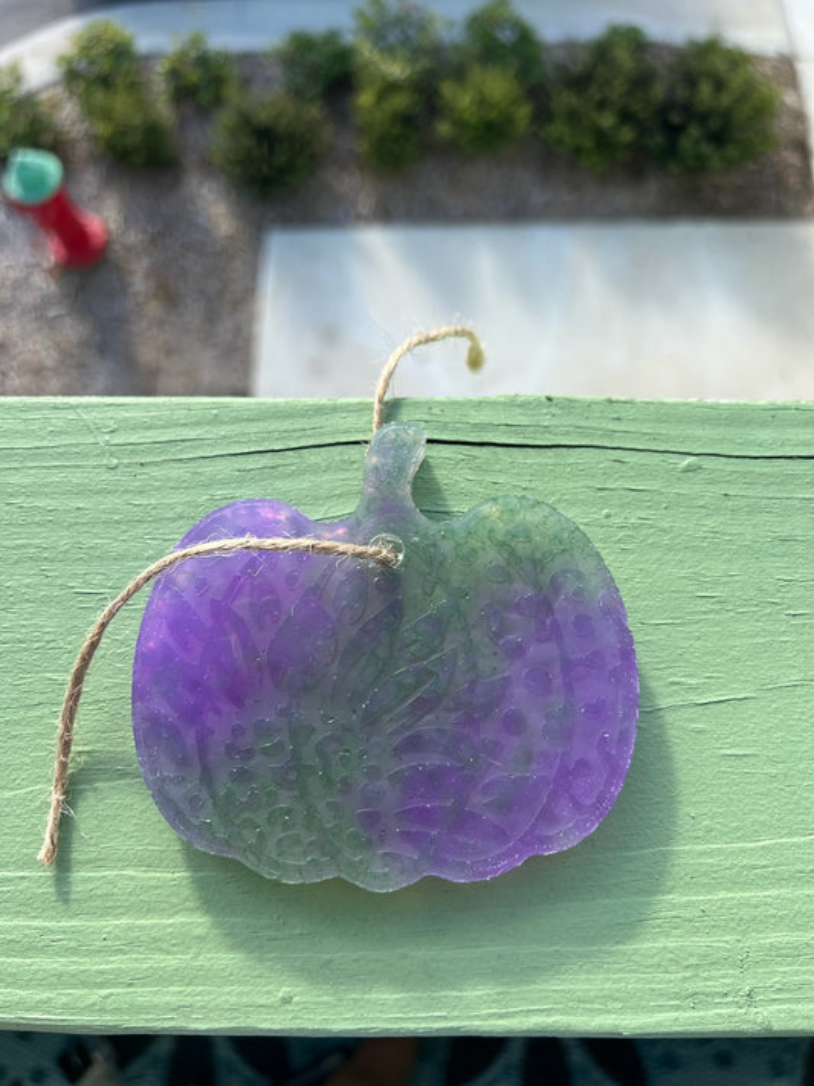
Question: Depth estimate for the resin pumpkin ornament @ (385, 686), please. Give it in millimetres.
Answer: 211 mm

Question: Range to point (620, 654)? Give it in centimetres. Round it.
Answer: 21 cm

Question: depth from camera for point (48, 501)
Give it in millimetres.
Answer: 227 mm

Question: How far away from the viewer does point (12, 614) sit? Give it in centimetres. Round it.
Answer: 22 cm

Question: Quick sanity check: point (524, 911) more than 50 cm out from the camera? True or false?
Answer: False

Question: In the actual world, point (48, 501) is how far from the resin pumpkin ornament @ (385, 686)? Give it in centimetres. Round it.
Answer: 6 cm

